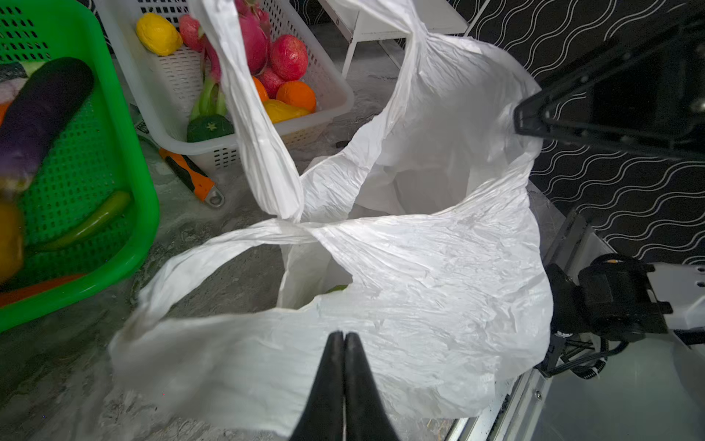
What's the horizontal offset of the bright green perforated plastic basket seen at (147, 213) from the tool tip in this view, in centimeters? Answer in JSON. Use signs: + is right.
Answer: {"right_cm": -18}
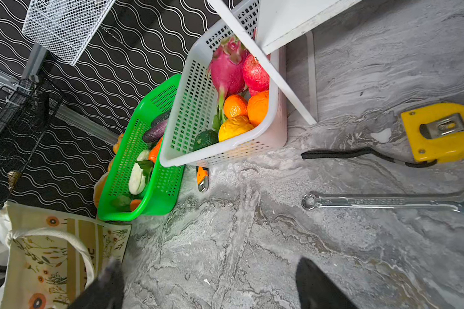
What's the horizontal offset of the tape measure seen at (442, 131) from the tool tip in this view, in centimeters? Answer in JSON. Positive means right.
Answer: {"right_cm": 23}
